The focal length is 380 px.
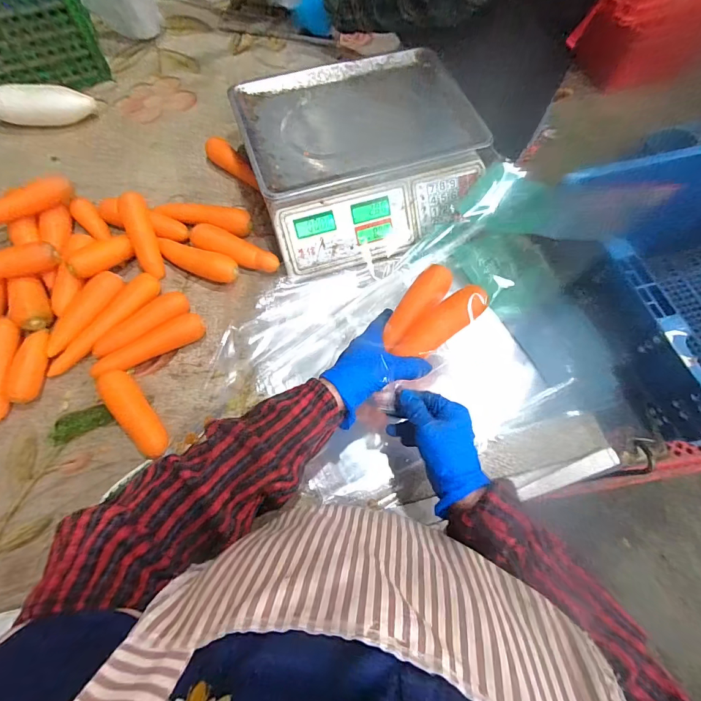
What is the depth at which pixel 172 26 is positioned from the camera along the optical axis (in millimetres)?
734

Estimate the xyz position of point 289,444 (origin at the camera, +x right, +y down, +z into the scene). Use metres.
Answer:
(-0.056, 0.085, 0.351)

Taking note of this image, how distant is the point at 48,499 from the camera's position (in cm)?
44.3

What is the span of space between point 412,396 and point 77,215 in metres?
0.549

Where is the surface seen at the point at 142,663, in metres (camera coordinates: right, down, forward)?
(-0.097, 0.146, 0.182)

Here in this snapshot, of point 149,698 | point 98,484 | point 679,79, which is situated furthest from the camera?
point 679,79

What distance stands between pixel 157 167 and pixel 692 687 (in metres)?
1.695

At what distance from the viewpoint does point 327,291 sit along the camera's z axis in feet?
1.764

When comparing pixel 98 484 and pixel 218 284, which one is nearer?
pixel 98 484

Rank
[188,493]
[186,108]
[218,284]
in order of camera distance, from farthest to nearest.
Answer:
[186,108], [218,284], [188,493]

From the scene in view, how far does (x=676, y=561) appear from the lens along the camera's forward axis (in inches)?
43.22

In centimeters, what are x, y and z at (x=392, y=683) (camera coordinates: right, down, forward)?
(1.9, 15.5, 18.3)

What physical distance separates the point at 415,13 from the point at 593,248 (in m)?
0.468

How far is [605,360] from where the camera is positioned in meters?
0.490

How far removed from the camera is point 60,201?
21.35 inches

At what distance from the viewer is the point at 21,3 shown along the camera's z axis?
56.2cm

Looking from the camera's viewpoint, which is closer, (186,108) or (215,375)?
(215,375)

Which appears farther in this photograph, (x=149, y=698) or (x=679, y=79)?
(x=679, y=79)

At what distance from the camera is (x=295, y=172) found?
513 millimetres

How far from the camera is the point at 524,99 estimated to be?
65.3 centimetres

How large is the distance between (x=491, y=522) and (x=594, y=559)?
41.04 inches

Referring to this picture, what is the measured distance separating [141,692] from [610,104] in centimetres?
208.7

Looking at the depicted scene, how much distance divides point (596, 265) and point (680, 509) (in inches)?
42.16
